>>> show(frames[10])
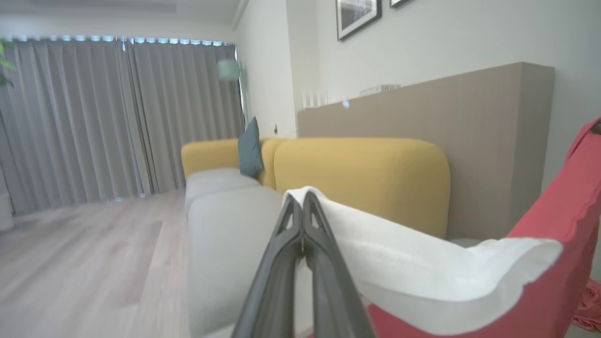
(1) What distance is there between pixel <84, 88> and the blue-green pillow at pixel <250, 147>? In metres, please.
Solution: 2.60 m.
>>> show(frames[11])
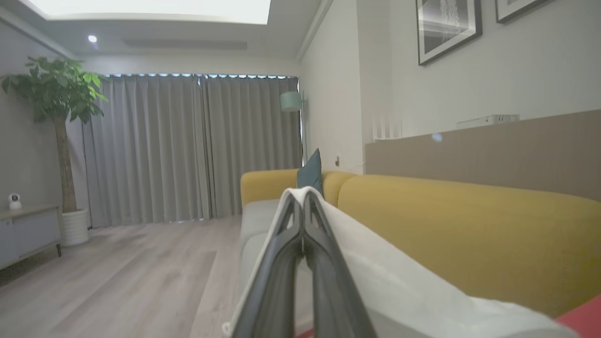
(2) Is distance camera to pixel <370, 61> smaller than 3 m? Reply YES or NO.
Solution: YES.
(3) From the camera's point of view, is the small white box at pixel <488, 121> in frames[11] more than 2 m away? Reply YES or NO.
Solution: NO.
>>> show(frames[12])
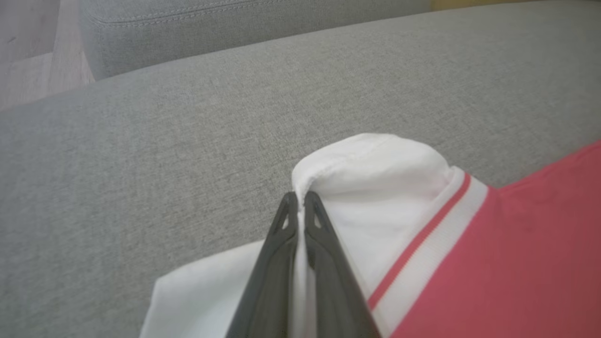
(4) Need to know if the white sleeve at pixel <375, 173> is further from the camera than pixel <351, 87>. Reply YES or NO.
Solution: NO.
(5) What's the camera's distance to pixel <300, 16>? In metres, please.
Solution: 0.31 m.
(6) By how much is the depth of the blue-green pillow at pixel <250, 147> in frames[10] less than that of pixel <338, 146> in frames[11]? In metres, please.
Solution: 0.30 m.
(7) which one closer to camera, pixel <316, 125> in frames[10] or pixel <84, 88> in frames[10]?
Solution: Pixel <316, 125> in frames[10].
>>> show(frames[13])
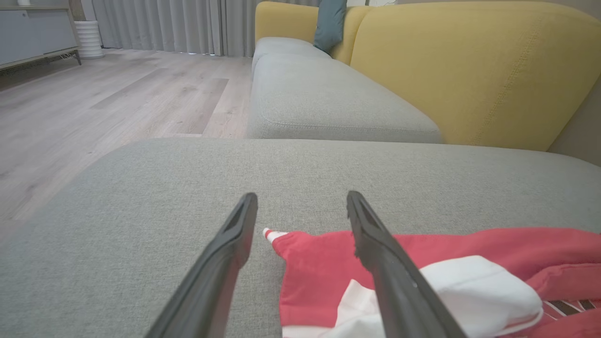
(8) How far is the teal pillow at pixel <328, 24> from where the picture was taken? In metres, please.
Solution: 1.63 m.
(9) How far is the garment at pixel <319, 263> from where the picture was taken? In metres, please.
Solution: 0.17 m.
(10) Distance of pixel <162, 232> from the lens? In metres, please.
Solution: 0.22 m.
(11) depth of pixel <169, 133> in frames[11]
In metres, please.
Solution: 3.21 m.
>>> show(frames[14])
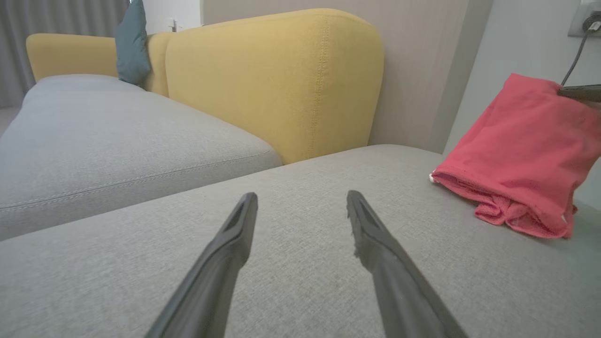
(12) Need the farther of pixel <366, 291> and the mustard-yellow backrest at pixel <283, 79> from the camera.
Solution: The mustard-yellow backrest at pixel <283, 79>.
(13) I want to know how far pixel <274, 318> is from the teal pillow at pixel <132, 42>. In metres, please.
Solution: 1.76 m.
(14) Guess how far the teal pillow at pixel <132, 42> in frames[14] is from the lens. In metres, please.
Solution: 1.30 m.
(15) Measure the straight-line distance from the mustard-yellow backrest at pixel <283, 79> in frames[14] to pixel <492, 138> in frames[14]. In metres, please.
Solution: 0.47 m.
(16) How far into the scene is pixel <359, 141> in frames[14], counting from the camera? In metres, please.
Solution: 0.72 m.
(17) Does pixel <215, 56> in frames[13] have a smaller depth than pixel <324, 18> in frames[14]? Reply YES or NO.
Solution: NO.
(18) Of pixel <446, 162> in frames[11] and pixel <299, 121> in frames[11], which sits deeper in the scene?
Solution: Pixel <299, 121> in frames[11].
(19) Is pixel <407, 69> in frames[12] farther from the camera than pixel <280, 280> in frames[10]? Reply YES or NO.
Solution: YES.
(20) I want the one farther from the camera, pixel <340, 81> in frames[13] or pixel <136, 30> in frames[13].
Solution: Pixel <136, 30> in frames[13].
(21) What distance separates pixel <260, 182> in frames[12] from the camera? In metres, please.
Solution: 0.11 m.
